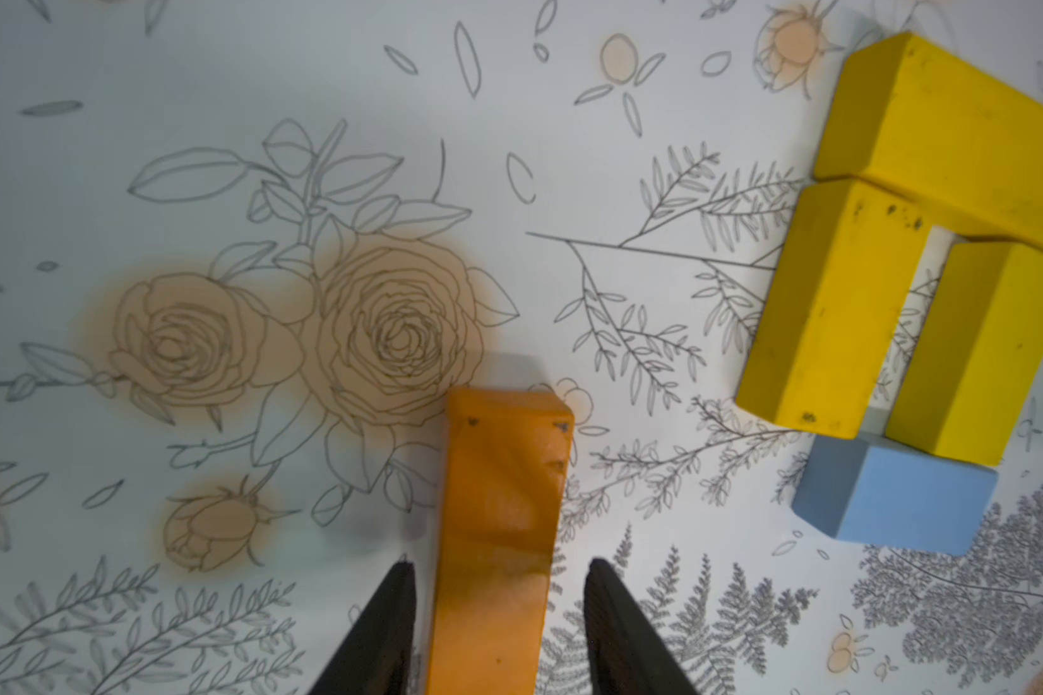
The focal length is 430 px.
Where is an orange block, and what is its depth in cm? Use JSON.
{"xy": [500, 475], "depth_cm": 9.2}
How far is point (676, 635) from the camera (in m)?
0.134
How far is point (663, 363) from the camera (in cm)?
11.4
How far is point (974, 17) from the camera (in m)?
0.118
